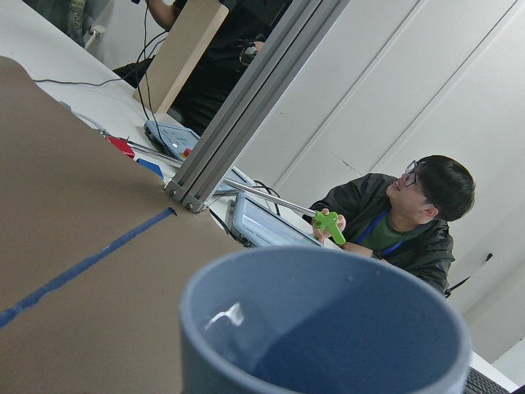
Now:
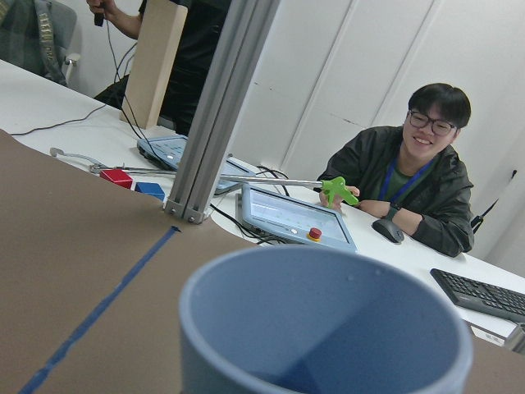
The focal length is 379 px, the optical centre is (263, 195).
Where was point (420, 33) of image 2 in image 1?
[434, 100]
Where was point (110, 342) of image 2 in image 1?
[86, 303]
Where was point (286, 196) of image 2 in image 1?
[277, 215]
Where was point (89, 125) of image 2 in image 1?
[101, 93]
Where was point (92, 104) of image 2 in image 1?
[108, 75]
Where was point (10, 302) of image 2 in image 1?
out of view
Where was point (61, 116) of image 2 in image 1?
[77, 76]
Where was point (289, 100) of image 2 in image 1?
[295, 128]
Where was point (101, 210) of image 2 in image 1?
[102, 171]
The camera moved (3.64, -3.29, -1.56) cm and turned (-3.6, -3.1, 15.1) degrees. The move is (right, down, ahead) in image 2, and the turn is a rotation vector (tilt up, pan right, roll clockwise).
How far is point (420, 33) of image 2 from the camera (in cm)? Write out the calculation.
Same point in image 1: (434, 100)
Lens distortion: small
Corrected for the turn = (434, 100) rotated by (3.6, 3.1, -15.1) degrees = (428, 25)
Parallax in x = 428 - 420 = 8 px, too small to triangulate
Depth by eye ≈ 219.1 cm
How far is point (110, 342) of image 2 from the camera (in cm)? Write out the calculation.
Same point in image 1: (86, 303)
Lens distortion: small
Corrected for the turn = (86, 303) rotated by (3.6, 3.1, -15.1) degrees = (143, 314)
Parallax in x = 143 - 110 = 33 px
Pixels from centre = 143 - 263 = -120 px
Depth = (focal length × move right - pixels from centre × move ahead) / parallax = (379 × 3.64 - (-120) × (-1.56)) / 33 = (1379.56 - 187.2) / 33 = 1192.36 / 33 = 36.1 cm
